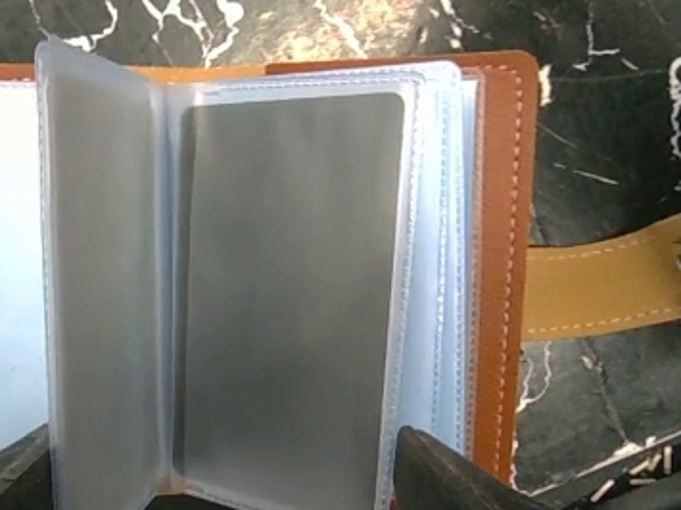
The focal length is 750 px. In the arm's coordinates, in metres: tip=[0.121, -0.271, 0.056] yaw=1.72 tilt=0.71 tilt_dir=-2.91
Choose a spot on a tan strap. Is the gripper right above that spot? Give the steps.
Tan strap: at (634, 280)
Going straight down, the gripper lands at: (237, 431)
Offset right in the picture ~ 0.089 m
Offset up in the picture ~ 0.032 m
Picture right, in the arm's axes = (cos(yaw), sin(yaw)) = (cos(1.72), sin(1.72)) = (-0.149, 0.989)
Picture up, in the arm's axes = (-sin(yaw), cos(yaw)) = (-0.989, -0.149)
Move = offset right * picture right + offset up * picture up = 0.089 * (-0.149, 0.989) + 0.032 * (-0.989, -0.149) = (-0.045, 0.083) m
Target = tip + move = (0.121, -0.271) + (-0.045, 0.083) = (0.076, -0.188) m
Length of the move = sqrt((-0.045)**2 + 0.083**2) = 0.094 m
Lined up (within 0.02 m)? 0.094 >= 0.02, so no
